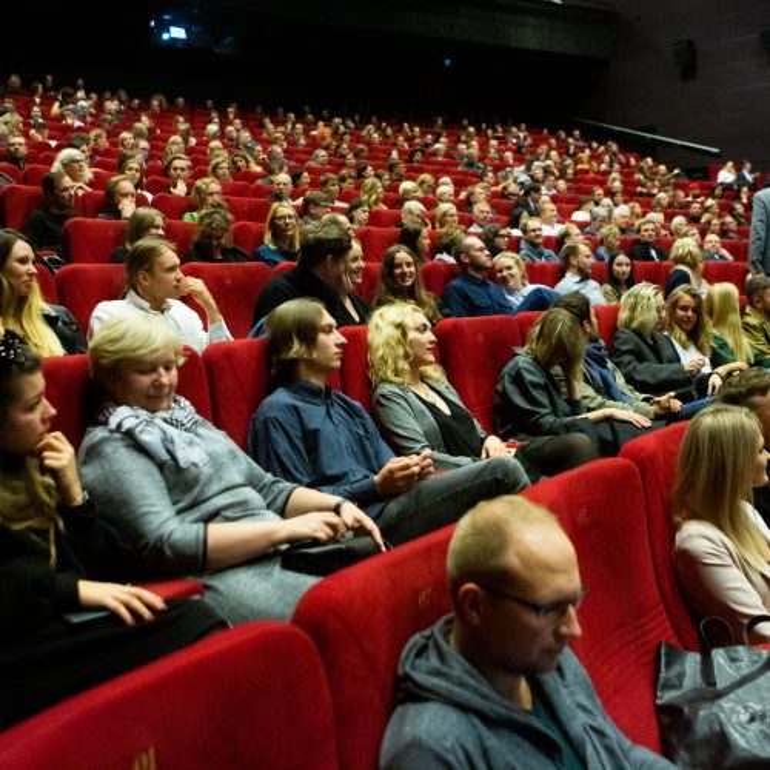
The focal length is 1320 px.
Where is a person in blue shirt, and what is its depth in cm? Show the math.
Pixel: (353, 438)
Edges: (270, 364), (458, 518)
Size in pixels = √((458 - 270)² + (518 - 364)²) = 243 px
Actual size ≈ 53.3 cm
Depth = focal length · actual size / size in pixels = 1320 · 53.3 / 243 = 289.5 cm
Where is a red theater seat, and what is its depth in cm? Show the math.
Pixel: (659, 518)
Edges: (652, 433), (684, 646)
Size in pixels = √((684 - 652)² + (646 - 433)²) = 215 px
Actual size ≈ 41.8 cm
Depth = focal length · actual size / size in pixels = 1320 · 41.8 / 215 = 256.6 cm
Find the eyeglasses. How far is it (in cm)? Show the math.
Pixel: (542, 609)
Edges: (479, 587), (579, 607)
Size in pixels = √((579 - 479)² + (607 - 587)²) = 102 px
Actual size ≈ 14.3 cm
Depth = focal length · actual size / size in pixels = 1320 · 14.3 / 102 = 185.1 cm
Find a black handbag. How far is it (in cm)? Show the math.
Pixel: (328, 555)
Edges: (281, 562), (388, 545)
Size in pixels = √((388 - 281)² + (562 - 545)²) = 108 px
Actual size ≈ 20.0 cm
Depth = focal length · actual size / size in pixels = 1320 · 20.0 / 108 = 244.4 cm
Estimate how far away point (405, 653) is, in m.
1.91
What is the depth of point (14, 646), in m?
1.89
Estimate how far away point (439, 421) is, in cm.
335.8
